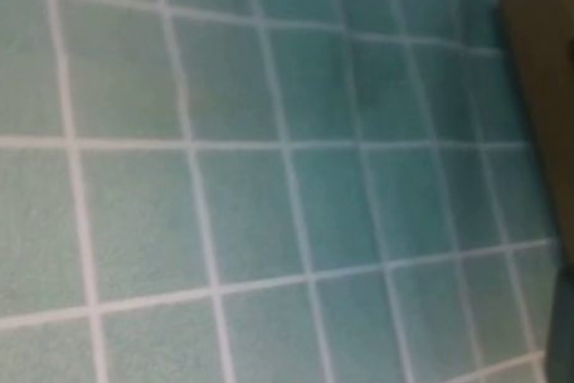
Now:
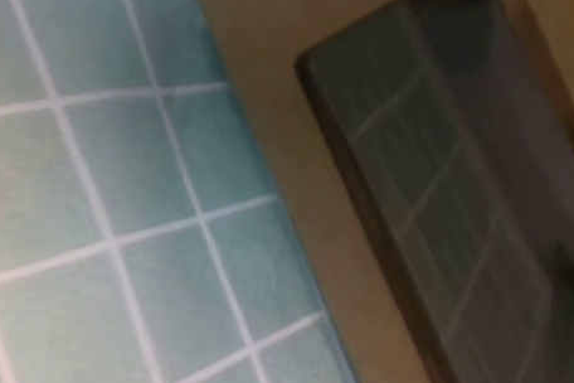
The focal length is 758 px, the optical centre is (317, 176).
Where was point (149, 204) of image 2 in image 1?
[451, 124]
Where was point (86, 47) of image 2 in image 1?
[422, 6]
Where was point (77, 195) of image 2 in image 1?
[413, 105]
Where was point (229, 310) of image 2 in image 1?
[494, 214]
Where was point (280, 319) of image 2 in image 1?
[525, 232]
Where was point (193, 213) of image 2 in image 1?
[477, 138]
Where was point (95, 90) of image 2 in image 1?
[425, 37]
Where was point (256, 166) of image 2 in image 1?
[517, 117]
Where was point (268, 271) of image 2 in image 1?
[520, 195]
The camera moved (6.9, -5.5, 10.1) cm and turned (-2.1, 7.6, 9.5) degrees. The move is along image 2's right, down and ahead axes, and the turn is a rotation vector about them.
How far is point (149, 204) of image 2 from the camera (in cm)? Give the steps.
Match in image 1: (451, 124)
Lens distortion: small
Corrected for the turn = (451, 124) rotated by (2.1, -7.6, -9.5) degrees = (337, 84)
Shift in x = 337 − 149 = 188 px
Pixels from centre = 337 − 317 = 20 px
Depth = (focal length × move right − pixels from centre × move ahead) / shift = (758 × 6.9 − 20 × 10.1) / 188 = (5230.2 − 202) / 188 = 5028.2 / 188 = 26.7 cm
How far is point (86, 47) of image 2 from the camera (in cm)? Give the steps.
Match in image 1: (422, 6)
Lens distortion: small
Corrected for the turn = (422, 6) rotated by (2.1, -7.6, -9.5) degrees = (290, -29)
Shift in x = 290 − 86 = 204 px
Pixels from centre = 290 − 317 = -27 px
Depth = (focal length × move right − pixels from centre × move ahead) / shift = (758 × 6.9 − (-27) × 10.1) / 204 = (5230.2 − (-272.7)) / 204 = 5502.9 / 204 = 27.0 cm
